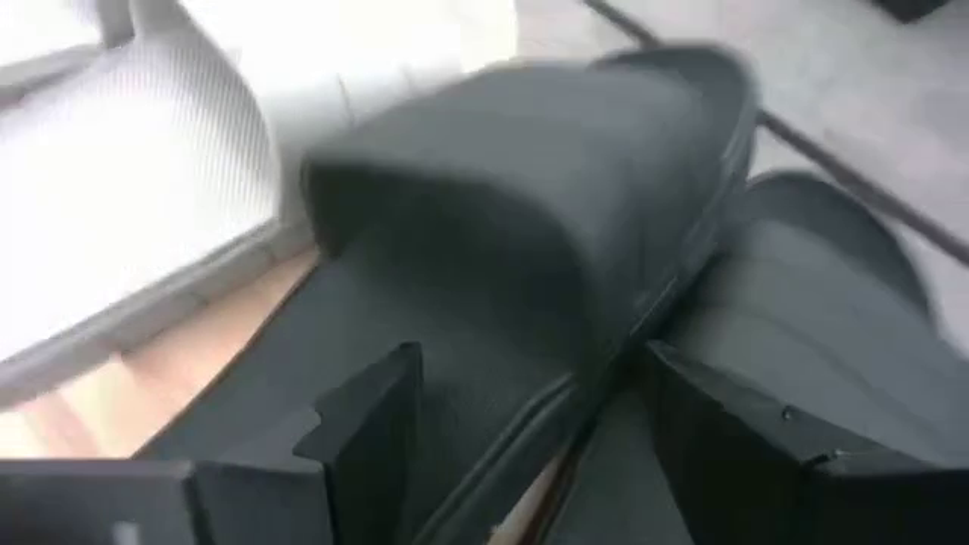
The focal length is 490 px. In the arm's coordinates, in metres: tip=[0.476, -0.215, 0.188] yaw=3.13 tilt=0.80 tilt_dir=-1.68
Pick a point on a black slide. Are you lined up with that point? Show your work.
Black slide: pixel (454, 227)
Where the gripper would land if lowered vertically: (529, 365)
Error right in the image ≈ -0.018 m
Error up in the image ≈ 0.031 m
Image right, in the arm's axes = (cos(yaw), sin(yaw)) = (cos(3.13), sin(3.13)) = (-1.000, 0.012)
Image up, in the arm's axes = (-sin(yaw), cos(yaw)) = (-0.012, -1.000)
Move = error right × image right + error up × image up = -0.018 × (-1.000, 0.012) + 0.031 × (-0.012, -1.000) = (0.018, -0.031) m
New position = tip + move = (0.476, -0.215) + (0.018, -0.031) = (0.494, -0.246) m
Length of the move = √(0.018² + (-0.031)²) = 0.036 m
Lined up (within 0.02 m)? 0.036 ≥ 0.02, so no
